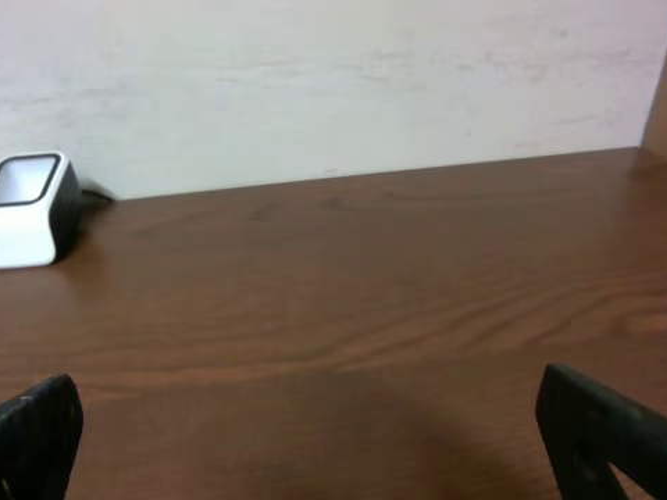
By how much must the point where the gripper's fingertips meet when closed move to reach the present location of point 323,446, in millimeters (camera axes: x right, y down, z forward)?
(1, 83, 174)

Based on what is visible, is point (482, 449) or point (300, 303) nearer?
point (482, 449)

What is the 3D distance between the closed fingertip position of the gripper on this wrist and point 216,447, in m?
0.20

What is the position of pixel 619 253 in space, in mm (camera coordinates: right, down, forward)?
(264, 3, 437)

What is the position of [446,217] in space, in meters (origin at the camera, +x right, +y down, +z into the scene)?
(0.123, -0.036, 0.506)

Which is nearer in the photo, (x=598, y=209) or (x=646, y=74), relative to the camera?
(x=598, y=209)

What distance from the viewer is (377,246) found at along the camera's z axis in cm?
45.9

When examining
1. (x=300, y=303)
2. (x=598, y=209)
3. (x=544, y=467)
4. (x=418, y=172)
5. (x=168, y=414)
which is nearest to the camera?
(x=544, y=467)

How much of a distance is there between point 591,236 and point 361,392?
0.30 metres

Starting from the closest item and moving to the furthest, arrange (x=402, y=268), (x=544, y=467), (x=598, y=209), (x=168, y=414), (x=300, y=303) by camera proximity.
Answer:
(x=544, y=467), (x=168, y=414), (x=300, y=303), (x=402, y=268), (x=598, y=209)

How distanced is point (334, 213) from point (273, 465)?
0.32m

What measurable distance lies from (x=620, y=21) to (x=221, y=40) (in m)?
0.49

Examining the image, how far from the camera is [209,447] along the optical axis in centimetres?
26.8

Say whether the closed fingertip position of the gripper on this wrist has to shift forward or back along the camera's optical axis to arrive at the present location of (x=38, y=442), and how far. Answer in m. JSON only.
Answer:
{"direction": "back", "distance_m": 0.020}

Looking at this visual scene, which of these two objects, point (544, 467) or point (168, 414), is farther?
point (168, 414)

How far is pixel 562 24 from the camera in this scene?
0.57m

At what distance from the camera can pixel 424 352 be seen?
1.093ft

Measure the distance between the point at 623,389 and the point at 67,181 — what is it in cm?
54.4

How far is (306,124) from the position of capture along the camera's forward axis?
0.58 meters

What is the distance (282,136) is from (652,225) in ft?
1.38

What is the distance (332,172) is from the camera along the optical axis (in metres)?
0.62

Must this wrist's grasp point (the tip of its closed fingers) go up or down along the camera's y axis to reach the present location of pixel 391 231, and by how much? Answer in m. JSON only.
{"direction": "up", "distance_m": 0.054}

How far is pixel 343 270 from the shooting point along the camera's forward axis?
0.43m

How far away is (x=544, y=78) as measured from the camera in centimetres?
60.4

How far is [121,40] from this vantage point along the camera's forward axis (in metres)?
0.49

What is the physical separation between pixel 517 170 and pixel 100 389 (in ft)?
1.80

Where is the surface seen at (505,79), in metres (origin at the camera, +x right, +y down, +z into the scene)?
(0.220, -0.220, 0.596)
